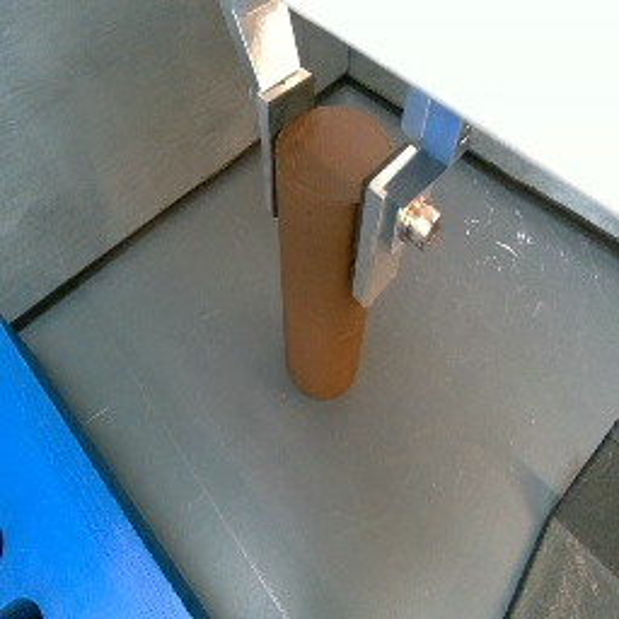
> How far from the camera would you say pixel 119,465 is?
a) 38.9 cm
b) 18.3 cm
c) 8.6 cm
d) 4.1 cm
b) 18.3 cm
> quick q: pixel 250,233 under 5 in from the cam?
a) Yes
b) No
b) No
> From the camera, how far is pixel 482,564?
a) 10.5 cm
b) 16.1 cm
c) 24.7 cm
b) 16.1 cm
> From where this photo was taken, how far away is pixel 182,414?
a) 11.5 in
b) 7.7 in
b) 7.7 in
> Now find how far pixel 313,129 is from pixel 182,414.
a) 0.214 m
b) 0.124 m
b) 0.124 m
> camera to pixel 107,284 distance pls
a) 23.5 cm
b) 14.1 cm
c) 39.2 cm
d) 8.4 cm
a) 23.5 cm
